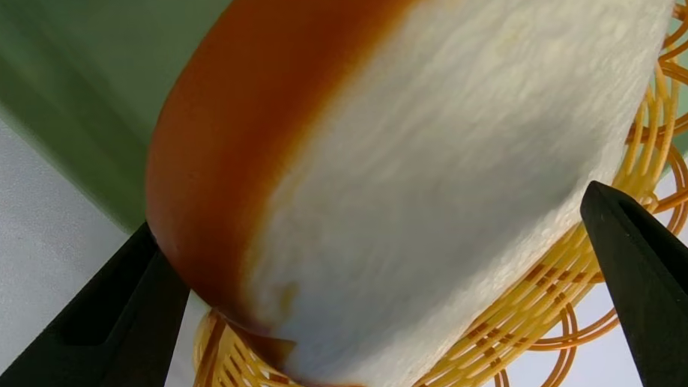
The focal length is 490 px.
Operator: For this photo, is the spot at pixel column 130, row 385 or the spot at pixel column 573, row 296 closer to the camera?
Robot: the spot at pixel column 130, row 385
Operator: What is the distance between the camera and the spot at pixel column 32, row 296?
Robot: around 5.3in
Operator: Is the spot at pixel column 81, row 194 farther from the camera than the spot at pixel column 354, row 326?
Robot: yep
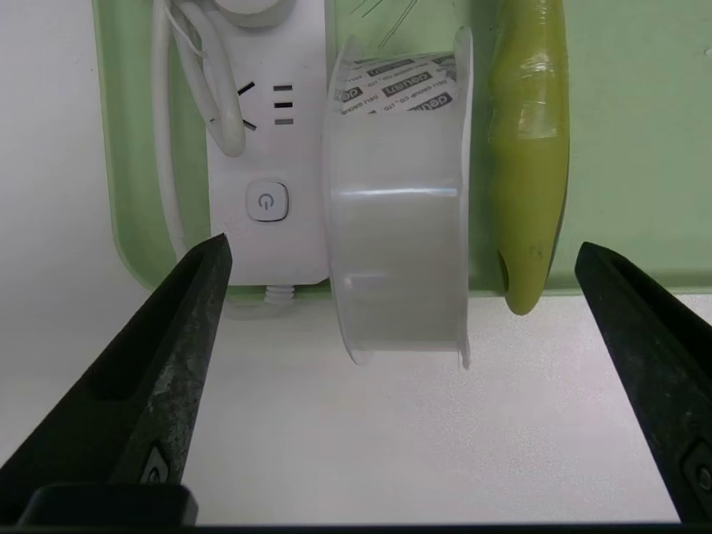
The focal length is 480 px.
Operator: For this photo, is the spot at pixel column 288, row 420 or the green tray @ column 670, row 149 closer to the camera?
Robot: the green tray @ column 670, row 149
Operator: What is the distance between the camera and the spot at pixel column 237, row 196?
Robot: around 7.3in
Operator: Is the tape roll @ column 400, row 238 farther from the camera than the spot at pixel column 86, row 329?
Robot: nope
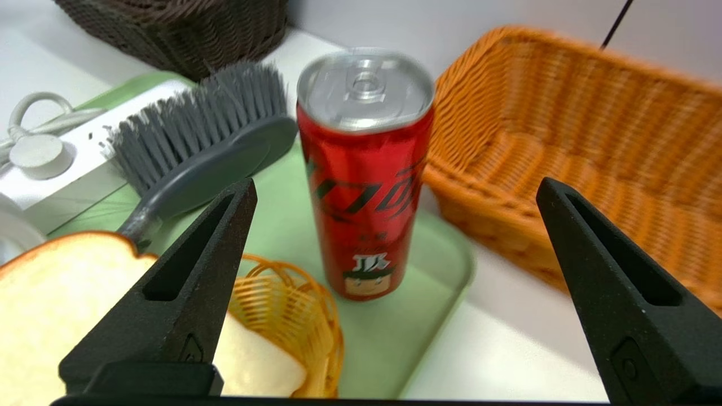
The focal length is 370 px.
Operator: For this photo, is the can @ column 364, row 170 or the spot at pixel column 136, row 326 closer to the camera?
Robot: the spot at pixel column 136, row 326
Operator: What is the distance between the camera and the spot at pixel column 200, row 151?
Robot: around 10.2in
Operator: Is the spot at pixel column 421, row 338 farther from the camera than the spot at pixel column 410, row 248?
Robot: nope
